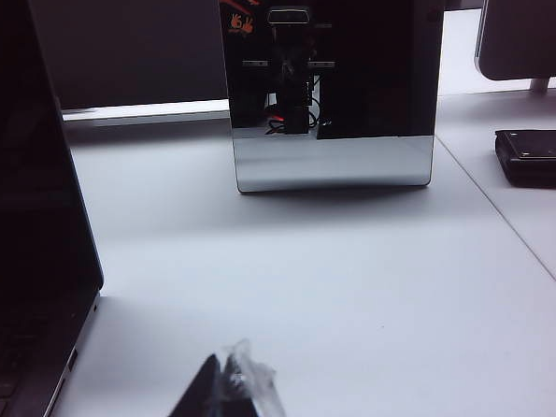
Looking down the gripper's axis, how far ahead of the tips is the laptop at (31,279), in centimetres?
16.3
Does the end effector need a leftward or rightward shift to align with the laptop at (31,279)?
left
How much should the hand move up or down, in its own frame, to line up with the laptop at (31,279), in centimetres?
down by 13.2
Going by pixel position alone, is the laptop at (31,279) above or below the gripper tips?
above
